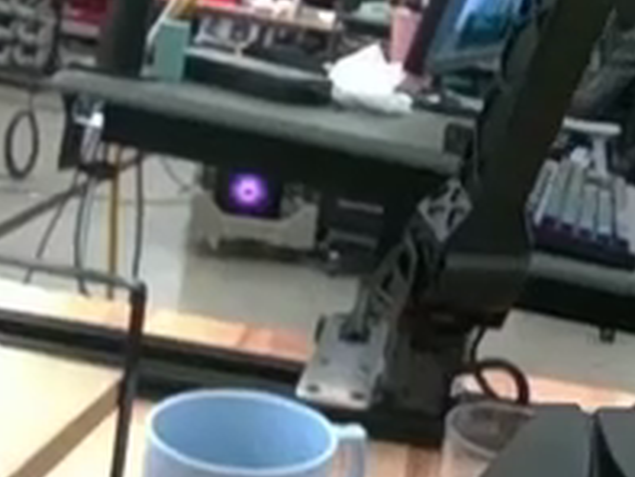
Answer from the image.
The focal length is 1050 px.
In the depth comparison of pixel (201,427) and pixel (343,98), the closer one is pixel (201,427).
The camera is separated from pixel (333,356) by 748 millimetres.
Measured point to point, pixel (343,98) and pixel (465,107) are 139 millimetres apart.
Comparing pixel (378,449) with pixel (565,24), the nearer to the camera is pixel (565,24).
